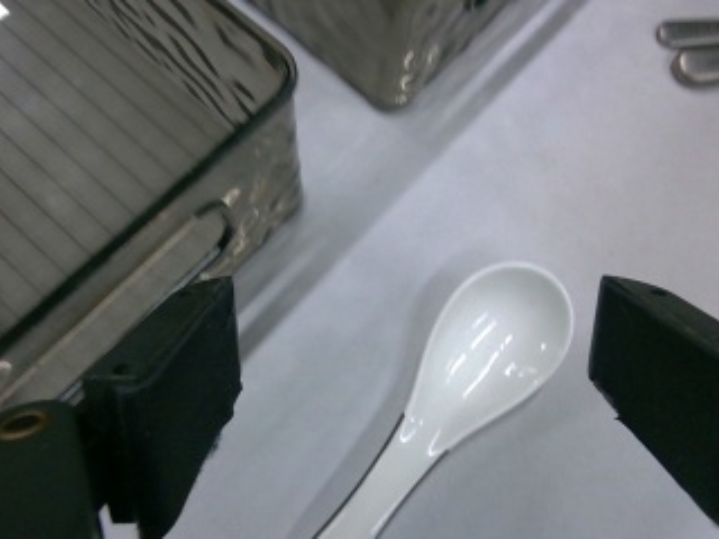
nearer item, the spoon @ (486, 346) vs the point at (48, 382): point at (48, 382)
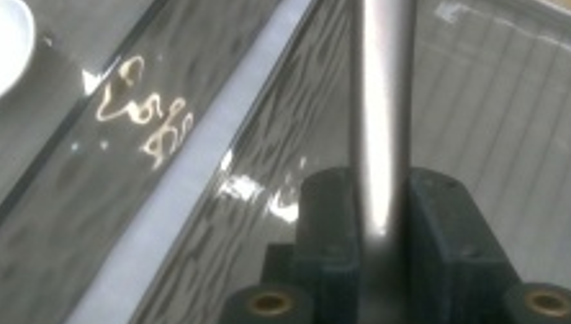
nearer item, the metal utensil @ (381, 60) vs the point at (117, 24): metal utensil @ (381, 60)
